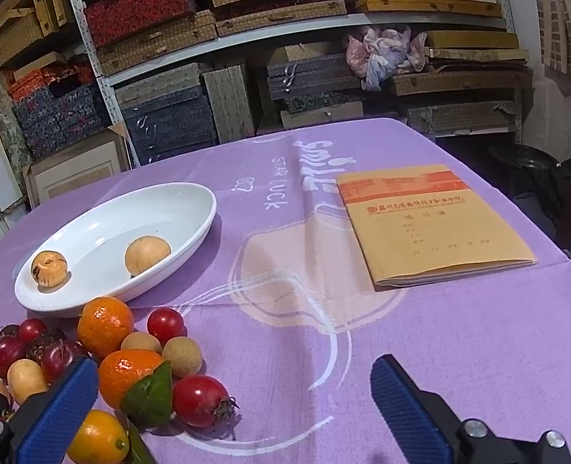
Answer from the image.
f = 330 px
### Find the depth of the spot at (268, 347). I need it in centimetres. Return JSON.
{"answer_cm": 21.1}

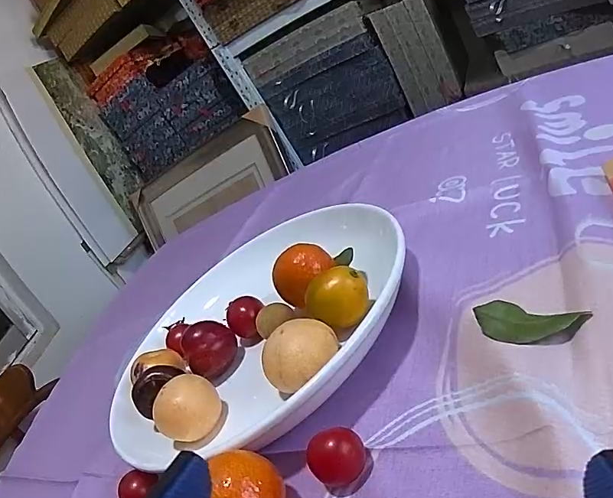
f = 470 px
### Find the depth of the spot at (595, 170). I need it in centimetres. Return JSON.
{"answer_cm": 29.7}

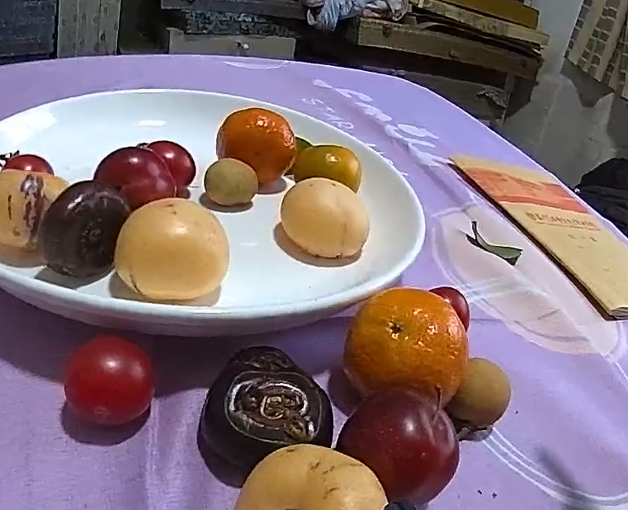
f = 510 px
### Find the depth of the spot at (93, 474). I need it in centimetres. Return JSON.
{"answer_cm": 13.9}

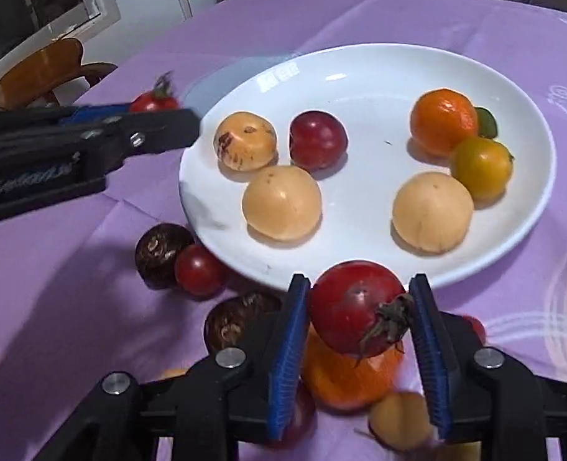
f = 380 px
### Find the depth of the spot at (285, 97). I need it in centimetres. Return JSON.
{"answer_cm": 32.5}

